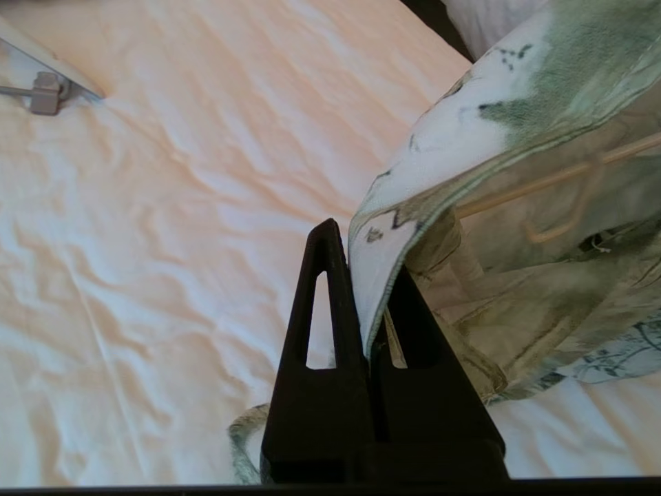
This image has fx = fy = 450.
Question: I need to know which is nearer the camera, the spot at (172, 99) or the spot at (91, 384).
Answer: The spot at (91, 384).

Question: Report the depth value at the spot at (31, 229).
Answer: 40.2 cm.

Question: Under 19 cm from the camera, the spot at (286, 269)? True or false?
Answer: False.

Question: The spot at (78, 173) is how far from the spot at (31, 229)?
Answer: 7.9 cm.

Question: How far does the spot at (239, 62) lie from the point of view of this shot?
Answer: 58.8 cm.

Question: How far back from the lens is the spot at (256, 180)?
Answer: 47.9 cm.

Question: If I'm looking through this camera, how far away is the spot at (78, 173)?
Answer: 44.8 cm.

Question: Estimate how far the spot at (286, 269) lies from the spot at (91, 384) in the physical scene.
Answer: 19.0 cm.

